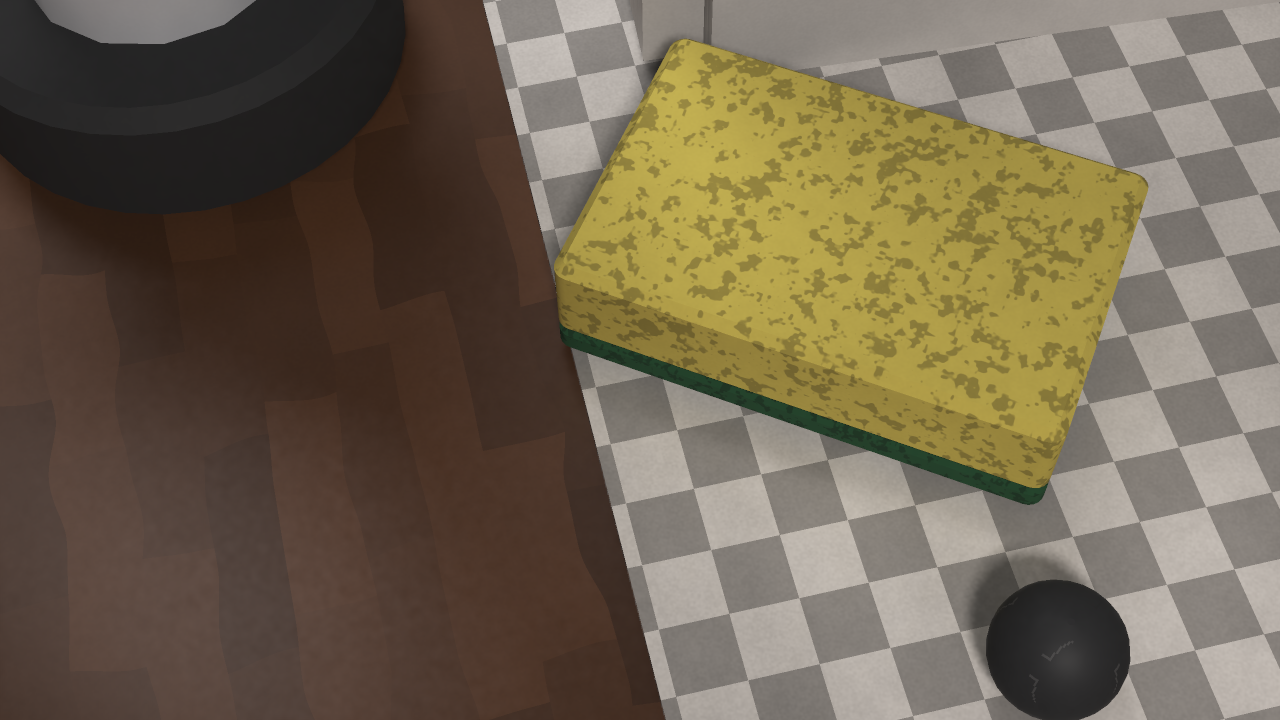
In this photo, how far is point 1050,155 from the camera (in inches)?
14.19

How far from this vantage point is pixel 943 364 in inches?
13.16

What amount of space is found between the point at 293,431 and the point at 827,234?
11.6cm

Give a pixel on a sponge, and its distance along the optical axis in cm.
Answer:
(851,266), 34.7 cm

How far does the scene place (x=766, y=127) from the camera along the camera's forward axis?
365mm

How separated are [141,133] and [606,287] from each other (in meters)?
0.10

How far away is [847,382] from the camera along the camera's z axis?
1.109 ft

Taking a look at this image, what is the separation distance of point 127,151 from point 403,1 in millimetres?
86

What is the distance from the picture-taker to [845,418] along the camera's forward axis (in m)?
0.35

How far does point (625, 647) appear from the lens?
337 millimetres

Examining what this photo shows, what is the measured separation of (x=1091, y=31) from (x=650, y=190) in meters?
0.13

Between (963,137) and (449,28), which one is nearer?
(963,137)

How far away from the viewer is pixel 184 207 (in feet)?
1.27

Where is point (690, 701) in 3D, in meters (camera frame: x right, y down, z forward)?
(0.009, 0.063, 0.329)

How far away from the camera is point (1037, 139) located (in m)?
0.40

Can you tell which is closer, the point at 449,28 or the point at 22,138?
the point at 22,138

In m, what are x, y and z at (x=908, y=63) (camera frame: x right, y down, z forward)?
(0.062, -0.069, 0.411)

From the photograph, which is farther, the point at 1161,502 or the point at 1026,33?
the point at 1026,33
